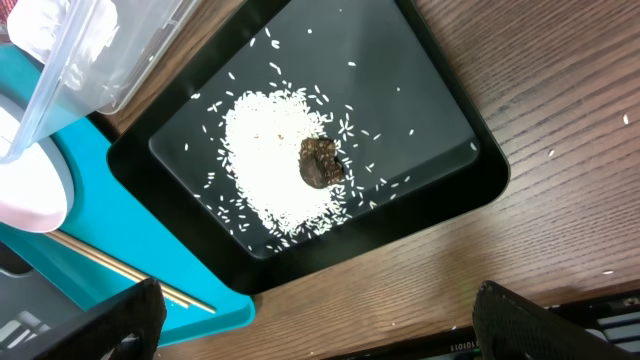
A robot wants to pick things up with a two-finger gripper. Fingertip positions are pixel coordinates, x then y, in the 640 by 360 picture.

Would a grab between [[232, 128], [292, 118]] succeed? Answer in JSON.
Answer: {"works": false, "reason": "misses"}

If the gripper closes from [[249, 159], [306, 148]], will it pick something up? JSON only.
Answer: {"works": false, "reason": "finger_hits_object"}

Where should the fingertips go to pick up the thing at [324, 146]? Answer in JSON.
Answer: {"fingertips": [[294, 170], [348, 156]]}

